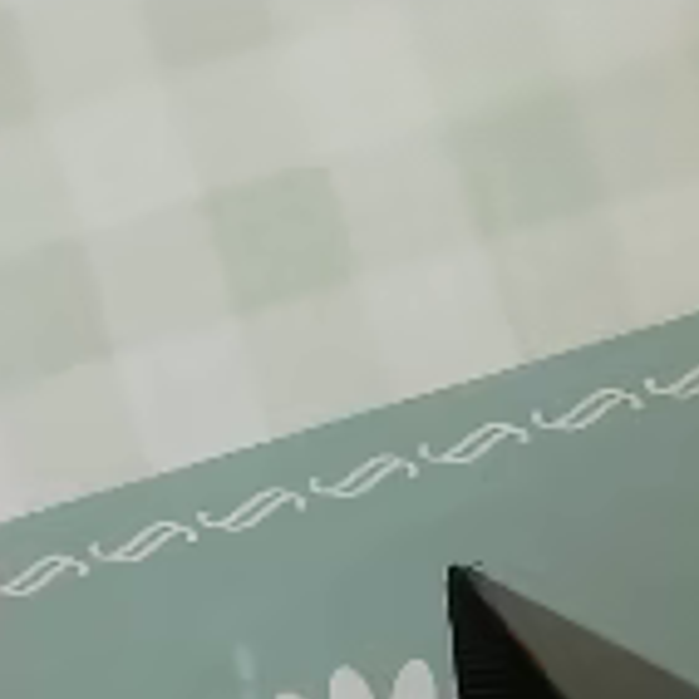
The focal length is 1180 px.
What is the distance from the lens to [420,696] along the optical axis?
1.144 feet

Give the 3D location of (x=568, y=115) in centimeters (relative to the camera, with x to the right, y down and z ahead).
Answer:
(6.4, -6.9, 36.4)

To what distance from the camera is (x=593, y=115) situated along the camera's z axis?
36.4cm

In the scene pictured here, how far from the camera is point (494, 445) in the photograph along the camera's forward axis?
1.168ft

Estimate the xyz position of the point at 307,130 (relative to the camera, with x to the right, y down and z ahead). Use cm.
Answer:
(-1.3, -6.6, 36.2)

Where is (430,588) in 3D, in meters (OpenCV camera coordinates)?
(0.024, 0.071, 0.351)

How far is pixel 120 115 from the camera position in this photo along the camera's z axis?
1.183 feet

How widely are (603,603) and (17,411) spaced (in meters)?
0.18

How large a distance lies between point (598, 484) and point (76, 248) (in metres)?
0.17

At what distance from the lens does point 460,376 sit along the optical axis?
35.7 cm

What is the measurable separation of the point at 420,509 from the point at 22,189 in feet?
0.51

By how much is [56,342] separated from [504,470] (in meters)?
0.14

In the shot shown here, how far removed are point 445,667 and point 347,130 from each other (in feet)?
0.53

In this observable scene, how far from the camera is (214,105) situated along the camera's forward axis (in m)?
0.36

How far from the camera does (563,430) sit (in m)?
0.36

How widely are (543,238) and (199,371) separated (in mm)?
110

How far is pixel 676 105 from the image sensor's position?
365mm

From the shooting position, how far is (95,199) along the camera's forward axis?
0.36 meters
